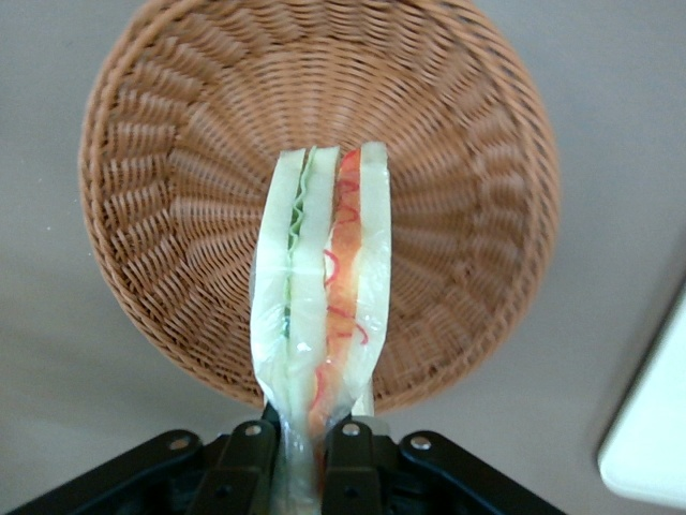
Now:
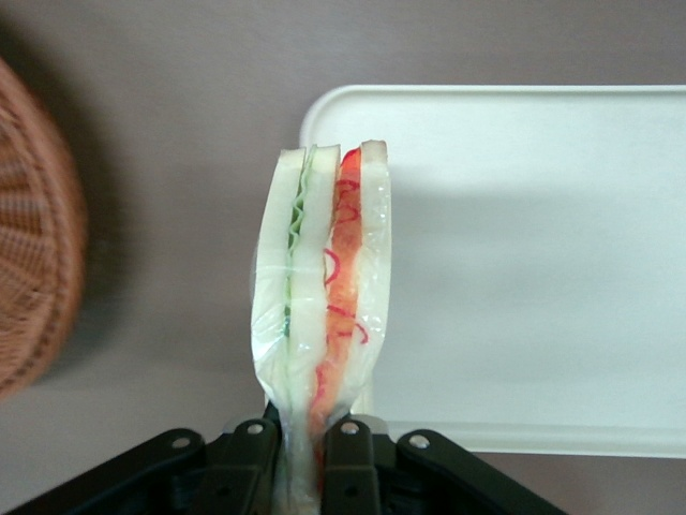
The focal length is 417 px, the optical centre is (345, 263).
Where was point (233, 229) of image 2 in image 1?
[601, 292]
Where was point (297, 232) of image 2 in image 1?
moved
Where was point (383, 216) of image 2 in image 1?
moved
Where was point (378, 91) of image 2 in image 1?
out of view
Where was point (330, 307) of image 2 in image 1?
moved
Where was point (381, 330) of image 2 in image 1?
moved
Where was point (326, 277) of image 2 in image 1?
moved
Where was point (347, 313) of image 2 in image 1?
moved
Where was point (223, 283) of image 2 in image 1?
[568, 336]
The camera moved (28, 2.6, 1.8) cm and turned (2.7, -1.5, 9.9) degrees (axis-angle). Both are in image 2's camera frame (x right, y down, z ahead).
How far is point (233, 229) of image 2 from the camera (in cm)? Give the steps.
In image 1: (601, 292)
Lens distortion: small
Corrected for the turn = (601, 292) rotated by (-2.7, 1.5, -9.9) degrees = (620, 266)
Shift in x = 620 − 233 = 387 px
Pixels from centre = 620 − 345 = 275 px
Depth = (focal length × move right − pixels from centre × move ahead) / shift = (417 × 28 − 275 × 1.8) / 387 = (11676 − 495) / 387 = 11181 / 387 = 28.9 cm
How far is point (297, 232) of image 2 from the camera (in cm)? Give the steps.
In image 1: it moved, so can't triangulate
Estimated depth ≈ 13.6 cm
